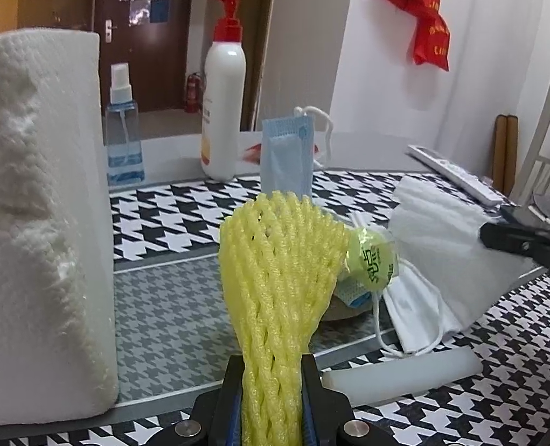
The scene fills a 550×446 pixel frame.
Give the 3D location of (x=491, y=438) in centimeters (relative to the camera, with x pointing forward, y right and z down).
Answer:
(13.2, 13.0, 11.9)

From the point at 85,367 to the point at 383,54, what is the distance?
1.576 m

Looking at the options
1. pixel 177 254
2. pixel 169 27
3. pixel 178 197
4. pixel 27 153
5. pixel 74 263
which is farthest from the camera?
pixel 169 27

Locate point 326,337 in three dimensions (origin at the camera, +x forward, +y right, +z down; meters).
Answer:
(0.190, 0.031, 0.069)

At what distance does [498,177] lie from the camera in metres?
1.989

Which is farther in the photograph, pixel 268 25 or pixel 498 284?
pixel 268 25

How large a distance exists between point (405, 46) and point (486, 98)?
796mm

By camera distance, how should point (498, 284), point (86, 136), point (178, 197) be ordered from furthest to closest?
point (178, 197), point (498, 284), point (86, 136)

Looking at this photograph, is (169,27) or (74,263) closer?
(74,263)

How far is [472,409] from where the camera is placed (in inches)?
5.94

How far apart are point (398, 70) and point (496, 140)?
1.062 m

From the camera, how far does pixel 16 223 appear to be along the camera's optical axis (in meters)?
0.070

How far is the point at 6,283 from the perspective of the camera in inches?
2.91

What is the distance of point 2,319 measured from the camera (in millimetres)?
78

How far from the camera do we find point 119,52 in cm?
296.1

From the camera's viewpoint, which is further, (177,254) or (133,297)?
(177,254)

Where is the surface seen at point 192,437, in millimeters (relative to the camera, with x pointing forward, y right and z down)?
(66, -20, 51)

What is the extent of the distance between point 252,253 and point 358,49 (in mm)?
1438

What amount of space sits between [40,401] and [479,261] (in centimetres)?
25.9

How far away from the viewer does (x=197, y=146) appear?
43.6 centimetres

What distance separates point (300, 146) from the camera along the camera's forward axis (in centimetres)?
22.4

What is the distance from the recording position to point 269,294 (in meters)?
0.102

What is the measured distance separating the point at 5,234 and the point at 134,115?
274 mm
